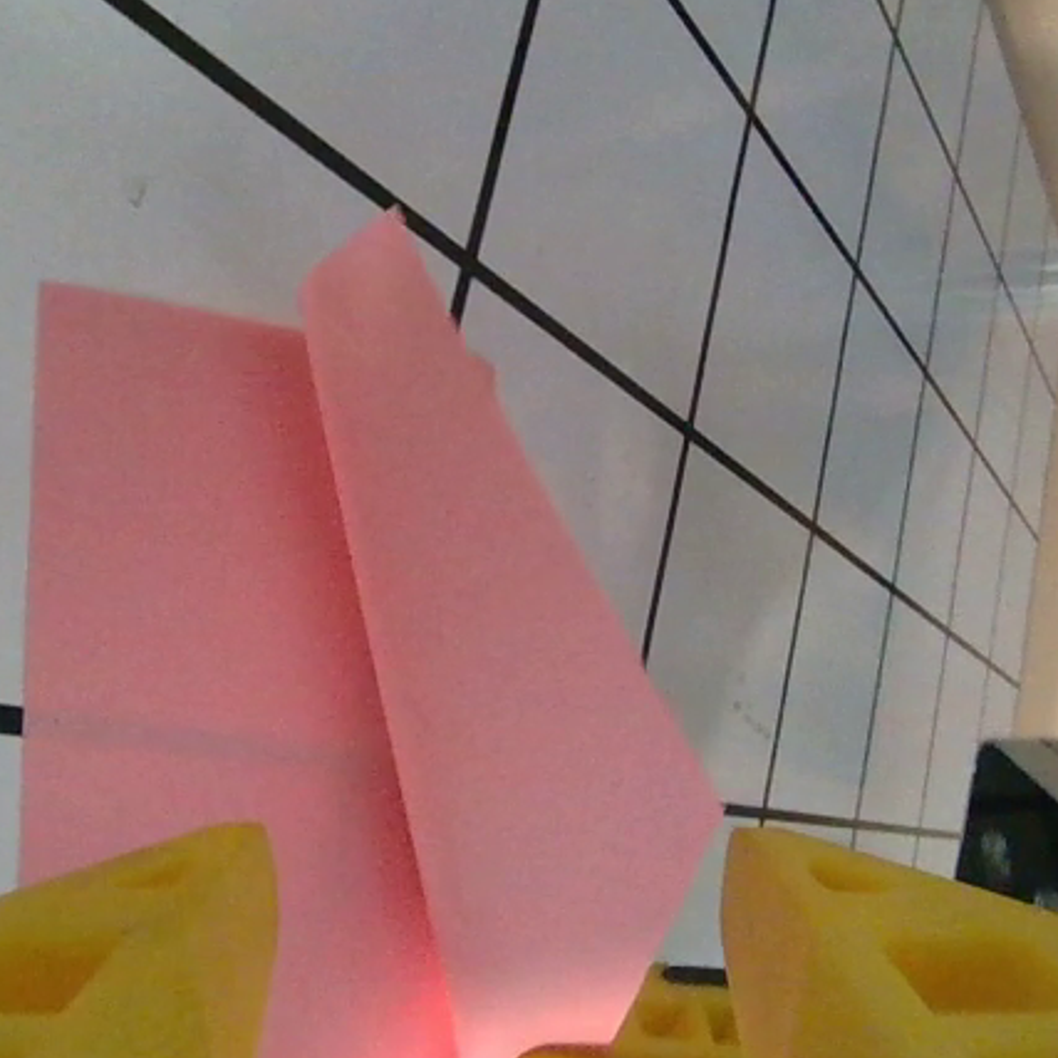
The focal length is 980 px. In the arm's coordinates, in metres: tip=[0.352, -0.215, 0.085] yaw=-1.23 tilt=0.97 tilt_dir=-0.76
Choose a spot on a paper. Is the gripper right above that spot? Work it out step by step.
Paper: pixel (291, 628)
Spot straight below the gripper: (81, 733)
Error right in the image ≈ 0.038 m
Error up in the image ≈ 0.009 m
Image right, in the arm's axes = (cos(yaw), sin(yaw)) = (cos(-1.23), sin(-1.23)) = (0.334, -0.942)
Image up, in the arm's axes = (-sin(yaw), cos(yaw)) = (0.942, 0.334)
Move = error right × image right + error up × image up = 0.038 × (0.334, -0.942) + 0.009 × (0.942, 0.334) = (0.021, -0.033) m
Goal = tip + move = (0.352, -0.215) + (0.021, -0.033) = (0.373, -0.248) m
Distance to move = √(0.021² + (-0.033)²) = 0.039 m
Lined up (within 0.02 m)? 0.039 ≥ 0.02, so no
